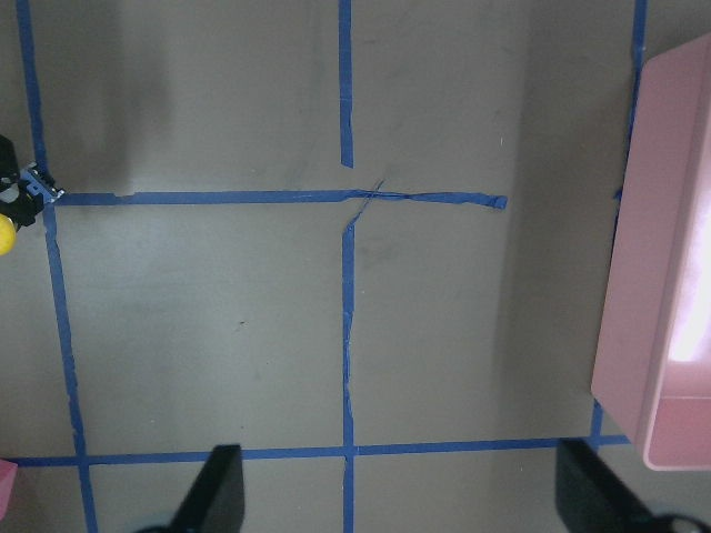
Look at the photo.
Question: What's the straight distance from point x=496, y=410 over to point x=397, y=428?
A: 7.9 in B: 3.7 in C: 16.6 in D: 1.8 in
Answer: B

Question: Point x=496, y=410 and point x=169, y=51: which one is nearer to the camera?
A: point x=496, y=410 B: point x=169, y=51
Answer: B

Question: So how far is point x=83, y=43 from point x=169, y=51?
A: 2.5 in B: 5.3 in C: 1.2 in
Answer: A

